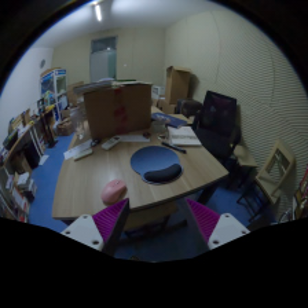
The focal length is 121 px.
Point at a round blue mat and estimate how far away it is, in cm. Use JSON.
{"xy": [156, 165], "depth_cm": 52.9}
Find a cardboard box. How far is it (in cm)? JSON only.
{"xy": [117, 107], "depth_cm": 65.0}
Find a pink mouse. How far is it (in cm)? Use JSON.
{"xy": [114, 193], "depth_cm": 37.9}
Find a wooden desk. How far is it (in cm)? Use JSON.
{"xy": [83, 186], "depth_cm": 42.0}
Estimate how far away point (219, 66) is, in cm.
128.8
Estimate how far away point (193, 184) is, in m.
0.45
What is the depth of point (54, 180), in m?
1.26
